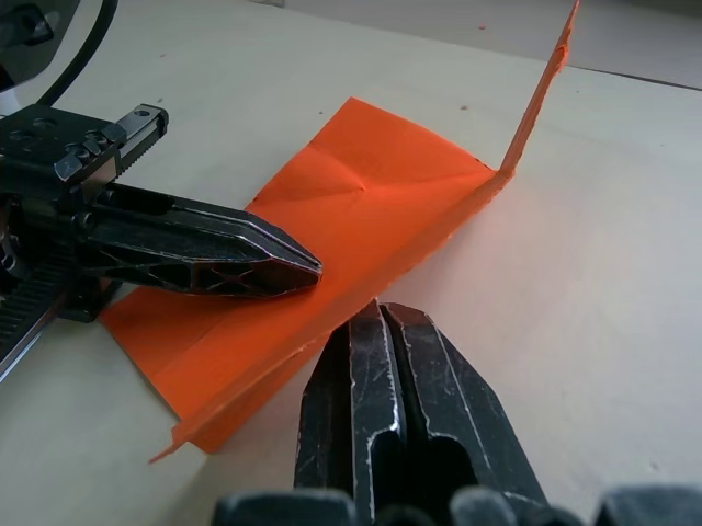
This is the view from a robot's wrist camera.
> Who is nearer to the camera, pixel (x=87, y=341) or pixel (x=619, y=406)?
Pixel (x=619, y=406)
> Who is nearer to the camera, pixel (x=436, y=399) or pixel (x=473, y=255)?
Pixel (x=436, y=399)
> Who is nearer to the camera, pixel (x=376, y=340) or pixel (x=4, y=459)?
Pixel (x=376, y=340)
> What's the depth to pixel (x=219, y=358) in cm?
13.3 cm
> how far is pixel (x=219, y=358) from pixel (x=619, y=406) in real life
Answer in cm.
11.5 cm
